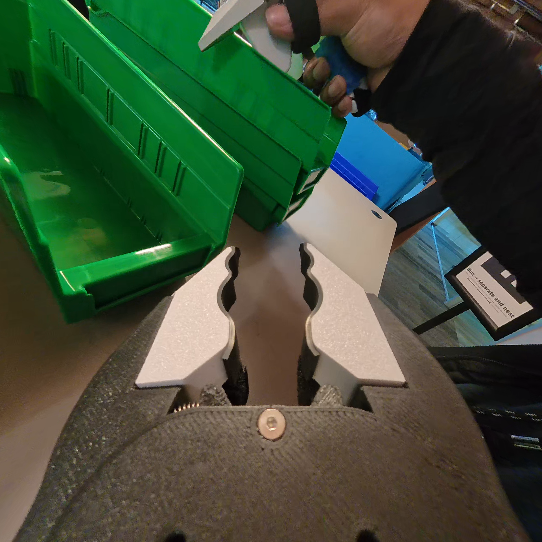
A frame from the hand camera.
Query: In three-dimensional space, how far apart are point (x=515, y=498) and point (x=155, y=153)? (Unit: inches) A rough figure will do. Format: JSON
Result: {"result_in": 14}
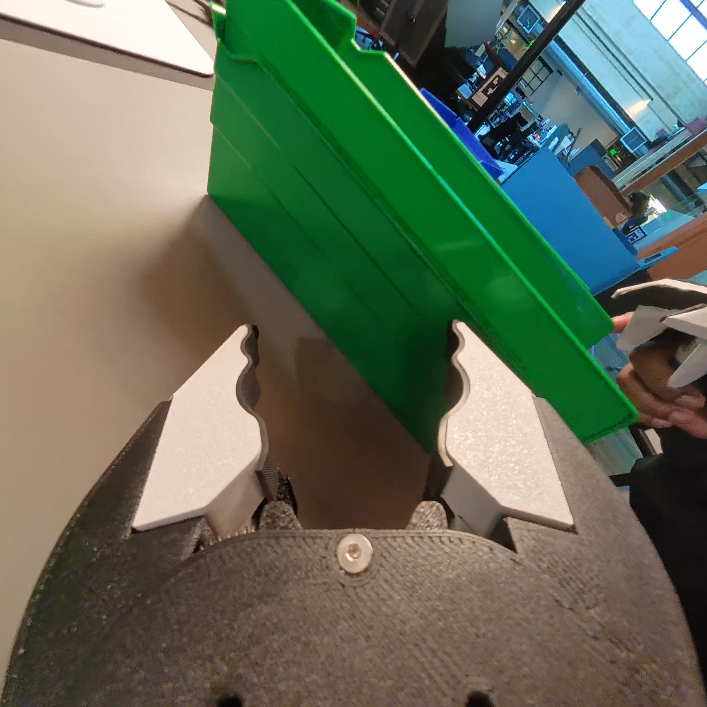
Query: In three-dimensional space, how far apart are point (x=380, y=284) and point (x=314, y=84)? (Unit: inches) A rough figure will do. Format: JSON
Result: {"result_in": 4}
